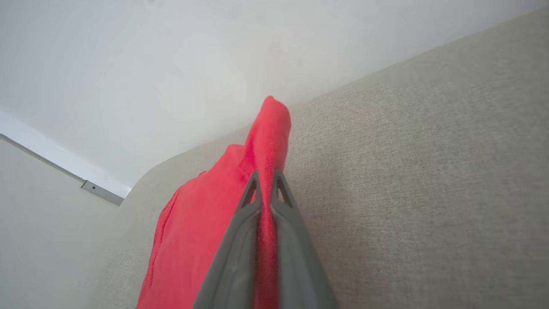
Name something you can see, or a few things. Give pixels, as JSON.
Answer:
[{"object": "red garment", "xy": [201, 232]}, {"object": "grey couch", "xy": [407, 180]}]

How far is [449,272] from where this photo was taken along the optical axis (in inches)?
4.33

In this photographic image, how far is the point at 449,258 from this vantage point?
11.4 centimetres

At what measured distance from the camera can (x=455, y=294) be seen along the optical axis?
103mm
